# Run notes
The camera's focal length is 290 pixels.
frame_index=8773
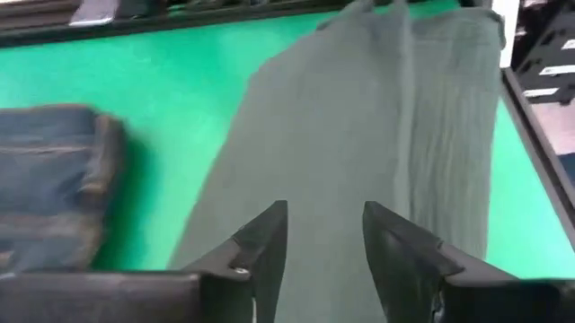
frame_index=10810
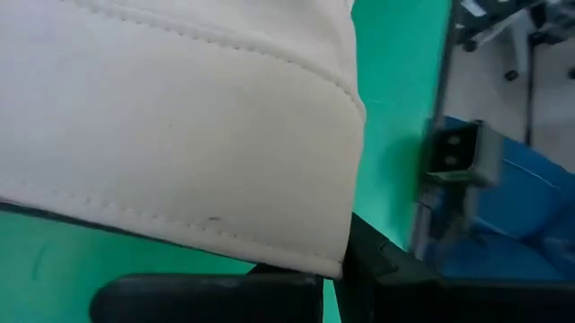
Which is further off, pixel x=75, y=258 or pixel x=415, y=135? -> Pixel x=415, y=135
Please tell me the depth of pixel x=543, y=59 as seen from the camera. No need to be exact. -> 219 cm
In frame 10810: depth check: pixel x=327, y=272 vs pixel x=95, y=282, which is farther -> Pixel x=95, y=282
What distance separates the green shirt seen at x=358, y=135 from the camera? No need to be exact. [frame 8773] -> 23 cm
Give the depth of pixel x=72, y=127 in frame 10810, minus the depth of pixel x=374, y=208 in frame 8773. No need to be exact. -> -3 cm
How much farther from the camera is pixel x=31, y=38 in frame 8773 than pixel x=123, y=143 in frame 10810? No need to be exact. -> 30 cm
